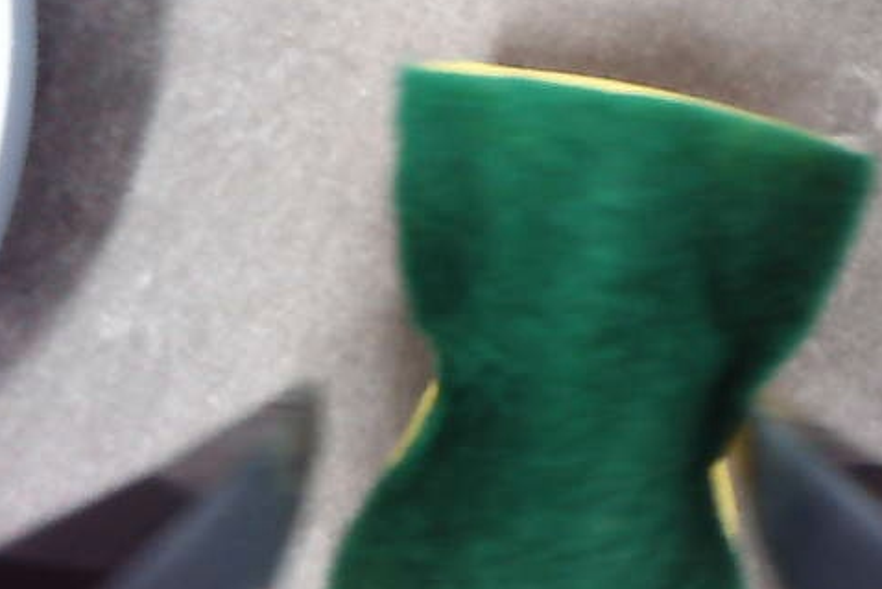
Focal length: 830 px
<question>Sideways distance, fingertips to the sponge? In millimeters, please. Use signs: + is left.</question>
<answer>-14</answer>
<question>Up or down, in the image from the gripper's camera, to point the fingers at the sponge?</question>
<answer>up</answer>
